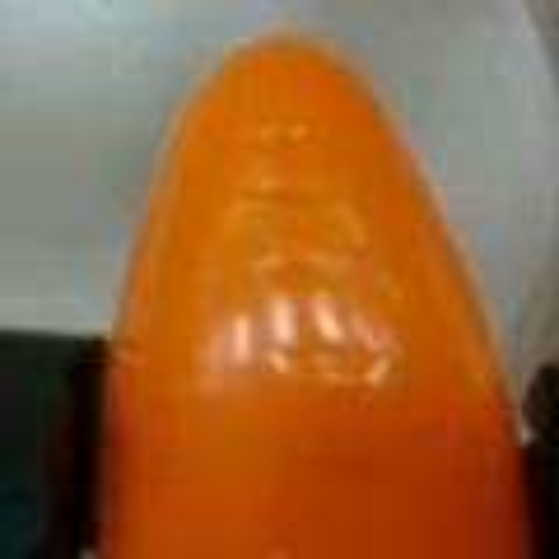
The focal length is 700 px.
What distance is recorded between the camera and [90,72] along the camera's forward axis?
0.10 m

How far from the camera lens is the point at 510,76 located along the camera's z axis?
0.10 m

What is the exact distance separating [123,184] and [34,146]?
0.01 metres

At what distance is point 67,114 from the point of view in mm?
99

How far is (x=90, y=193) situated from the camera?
0.10m

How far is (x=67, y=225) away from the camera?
10.3cm

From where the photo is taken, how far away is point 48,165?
101 mm

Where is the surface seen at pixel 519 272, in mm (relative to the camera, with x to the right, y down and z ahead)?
(33, -4, 108)

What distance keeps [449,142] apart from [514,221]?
16mm

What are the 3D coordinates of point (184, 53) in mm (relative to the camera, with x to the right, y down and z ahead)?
(-16, -34, 97)

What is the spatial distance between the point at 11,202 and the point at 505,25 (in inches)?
2.89

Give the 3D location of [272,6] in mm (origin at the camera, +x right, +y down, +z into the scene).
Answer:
(-4, -39, 94)

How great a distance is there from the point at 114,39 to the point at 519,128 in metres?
0.06

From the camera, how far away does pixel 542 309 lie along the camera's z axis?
0.362 feet

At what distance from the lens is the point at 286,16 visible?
0.10m

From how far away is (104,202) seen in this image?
0.10 meters
